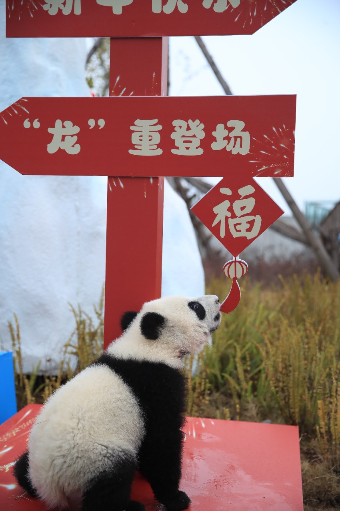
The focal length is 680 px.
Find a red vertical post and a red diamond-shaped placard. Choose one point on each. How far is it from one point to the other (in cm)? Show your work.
Red vertical post: pixel (135, 193), depth ≈ 170.3 cm
Red diamond-shaped placard: pixel (237, 211), depth ≈ 160.9 cm
Gap across the image ≈ 25.4 cm
Depth gap = 170.3 - 160.9 = 9.4 cm
Straight-line distance = √(gap across the image² + depth gap²) = √(25.4² + 9.4²) = 27.1 cm
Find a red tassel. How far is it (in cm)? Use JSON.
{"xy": [231, 297], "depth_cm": 162.1}
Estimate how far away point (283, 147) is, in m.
1.59
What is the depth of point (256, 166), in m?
1.61
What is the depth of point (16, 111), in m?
1.69
